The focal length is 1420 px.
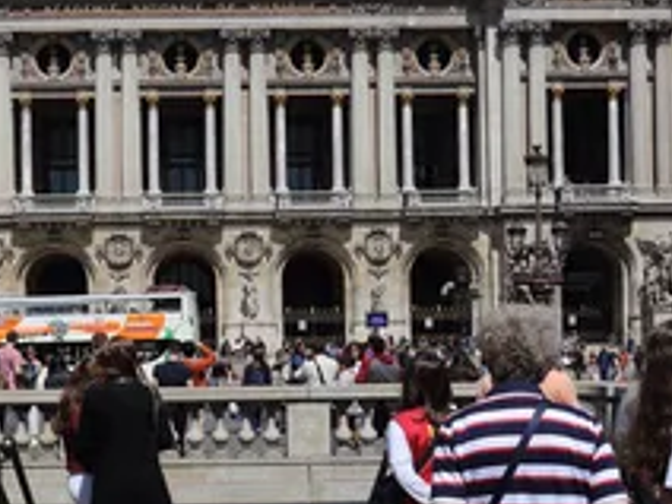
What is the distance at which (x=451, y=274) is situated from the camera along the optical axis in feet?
194

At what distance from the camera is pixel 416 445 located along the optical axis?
8259 millimetres

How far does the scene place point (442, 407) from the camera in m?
8.50

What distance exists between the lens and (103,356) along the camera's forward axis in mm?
10037

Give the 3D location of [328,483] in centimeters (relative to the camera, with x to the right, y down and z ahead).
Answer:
(-9, 267, 1627)

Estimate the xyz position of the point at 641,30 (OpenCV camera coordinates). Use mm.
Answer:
(11898, -8645, 57211)

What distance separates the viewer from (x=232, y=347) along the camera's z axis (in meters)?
51.9

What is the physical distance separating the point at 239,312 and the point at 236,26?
1135 centimetres

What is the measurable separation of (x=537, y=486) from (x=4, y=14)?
53.4m

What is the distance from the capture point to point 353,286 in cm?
5621

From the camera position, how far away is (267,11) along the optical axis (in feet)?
187

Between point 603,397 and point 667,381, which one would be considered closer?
point 667,381

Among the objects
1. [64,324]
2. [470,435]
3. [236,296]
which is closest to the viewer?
[470,435]

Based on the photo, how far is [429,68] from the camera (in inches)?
2298

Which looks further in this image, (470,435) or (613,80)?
(613,80)

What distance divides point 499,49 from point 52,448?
1687 inches

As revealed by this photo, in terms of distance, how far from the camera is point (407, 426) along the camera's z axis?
8.32m

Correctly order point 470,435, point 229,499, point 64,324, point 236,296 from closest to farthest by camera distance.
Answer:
1. point 470,435
2. point 229,499
3. point 64,324
4. point 236,296

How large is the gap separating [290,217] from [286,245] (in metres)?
1.15

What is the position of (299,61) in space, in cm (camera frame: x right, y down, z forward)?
(-152, -769, 5802)

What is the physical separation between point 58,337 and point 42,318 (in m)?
1.50

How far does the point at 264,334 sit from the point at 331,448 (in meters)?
39.1

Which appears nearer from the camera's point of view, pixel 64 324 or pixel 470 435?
pixel 470 435
